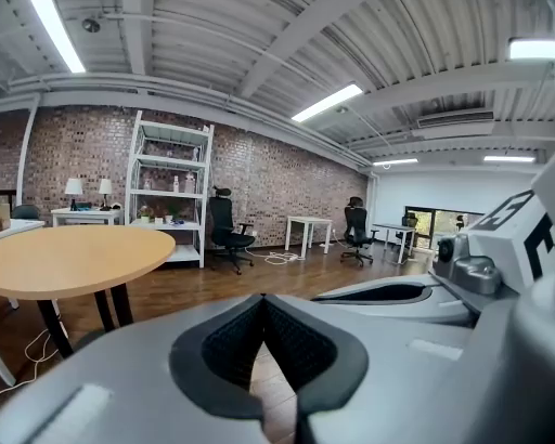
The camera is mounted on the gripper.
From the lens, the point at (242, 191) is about 2933 millimetres away.
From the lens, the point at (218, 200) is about 2313 millimetres away.
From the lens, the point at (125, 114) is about 1570 millimetres away.
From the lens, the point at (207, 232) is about 2680 millimetres away.
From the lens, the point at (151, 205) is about 2067 millimetres away.
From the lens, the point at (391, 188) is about 4898 millimetres away.
